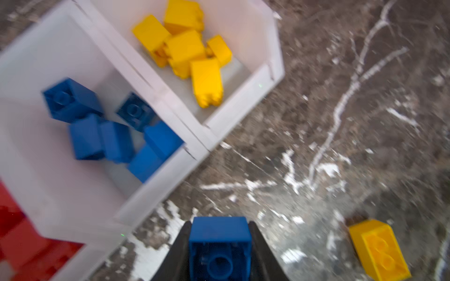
Regardless of apparent size in the photo, which is smaller, the blue lego at column 71, row 100 or the yellow brick at column 218, row 50?
A. the yellow brick
B. the blue lego
A.
Which way does the blue lego at column 71, row 100 have to go in the picture to reach the yellow brick at column 218, row 50? Up or down?
A. down
B. up
B.
What horizontal direction, left or right, takes the blue lego at column 71, row 100 to the yellow brick at column 218, row 50 in this picture?
A. right
B. left
A.
Picture-wise, does getting the blue lego at column 71, row 100 to the yellow lego at column 374, row 239 require moving it down or up?
A. up
B. down
B.
The yellow lego at column 374, row 239 is where the yellow brick at column 218, row 50 has to end up. Which way does it move, left or right?
A. right
B. left
A.
